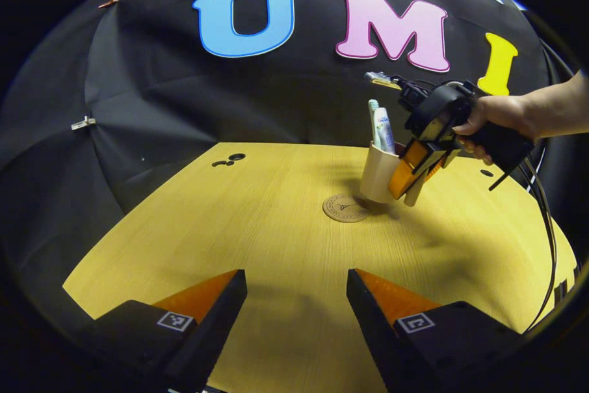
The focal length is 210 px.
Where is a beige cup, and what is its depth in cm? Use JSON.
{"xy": [381, 161], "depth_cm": 30.1}
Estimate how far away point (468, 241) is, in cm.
27.9
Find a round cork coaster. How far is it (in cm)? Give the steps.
Location: (344, 208)
Opposite edges: (322, 208), (366, 208)
Size in the image = 366 − 322 = 44 px
Physical size ≈ 8.5 cm
Depth = focal length × physical size ÷ size in the image = 210 × 8.5 ÷ 44 = 40.6 cm
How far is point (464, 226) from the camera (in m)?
0.318
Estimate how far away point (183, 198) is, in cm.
41.0
